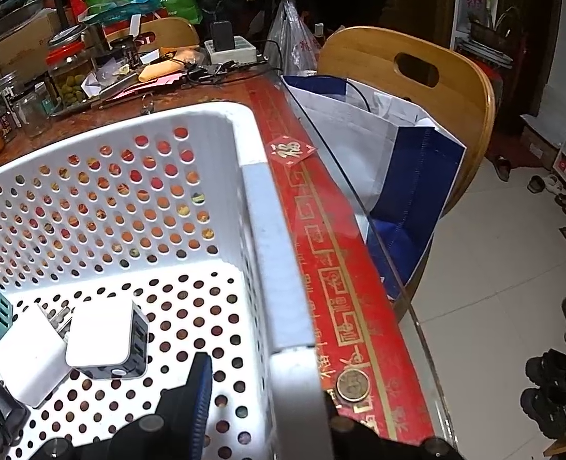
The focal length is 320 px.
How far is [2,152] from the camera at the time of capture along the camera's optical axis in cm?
47.4

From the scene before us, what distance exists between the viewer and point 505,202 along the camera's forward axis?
60.78 inches

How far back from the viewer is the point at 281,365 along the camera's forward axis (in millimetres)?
64

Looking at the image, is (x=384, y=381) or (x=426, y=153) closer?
(x=384, y=381)

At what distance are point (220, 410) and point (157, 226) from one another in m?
0.127

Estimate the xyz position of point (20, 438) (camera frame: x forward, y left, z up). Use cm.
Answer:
(12.4, 17.6, -13.5)

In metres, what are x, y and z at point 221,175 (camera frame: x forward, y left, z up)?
(0.180, 0.035, 0.032)

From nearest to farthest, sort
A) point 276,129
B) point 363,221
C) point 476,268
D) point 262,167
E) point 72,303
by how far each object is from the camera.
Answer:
point 262,167
point 72,303
point 363,221
point 276,129
point 476,268

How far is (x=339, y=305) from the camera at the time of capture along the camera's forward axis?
0.216 m

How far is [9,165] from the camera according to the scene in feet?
0.483

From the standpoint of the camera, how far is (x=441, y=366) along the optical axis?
91.1 centimetres

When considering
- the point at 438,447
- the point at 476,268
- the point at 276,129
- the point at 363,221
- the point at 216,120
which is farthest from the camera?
the point at 476,268

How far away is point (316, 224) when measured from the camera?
0.271m

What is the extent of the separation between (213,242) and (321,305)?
0.087 meters

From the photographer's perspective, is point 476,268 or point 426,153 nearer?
point 426,153

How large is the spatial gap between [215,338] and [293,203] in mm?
147

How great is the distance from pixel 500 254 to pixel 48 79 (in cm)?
175.8

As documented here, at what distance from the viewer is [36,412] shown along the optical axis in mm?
139

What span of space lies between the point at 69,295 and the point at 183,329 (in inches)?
4.32

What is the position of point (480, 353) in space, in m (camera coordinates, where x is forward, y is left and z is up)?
(0.935, -0.741, -0.406)

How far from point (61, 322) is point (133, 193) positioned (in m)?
0.119

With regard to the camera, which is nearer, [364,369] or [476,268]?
[364,369]

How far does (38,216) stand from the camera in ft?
0.573
